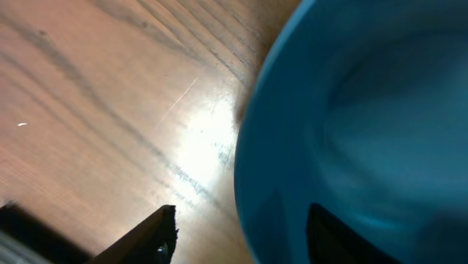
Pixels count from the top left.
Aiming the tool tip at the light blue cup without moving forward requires 6.5 centimeters right and 1.1 centimeters up.
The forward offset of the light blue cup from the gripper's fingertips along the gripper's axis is 4.2 centimeters.
